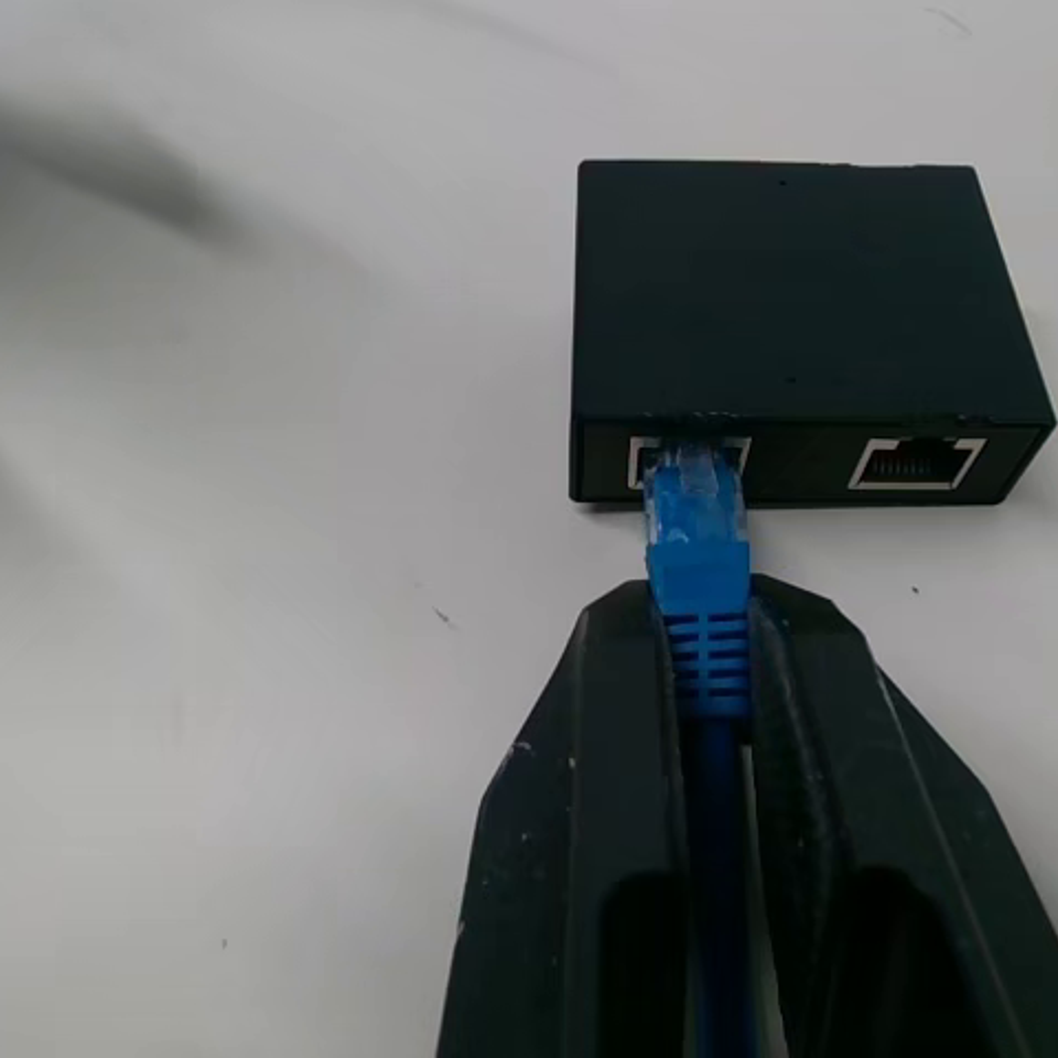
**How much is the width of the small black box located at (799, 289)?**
About 5.4cm across.

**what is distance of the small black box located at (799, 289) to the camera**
Roughly 10.6cm from the viewpoint.

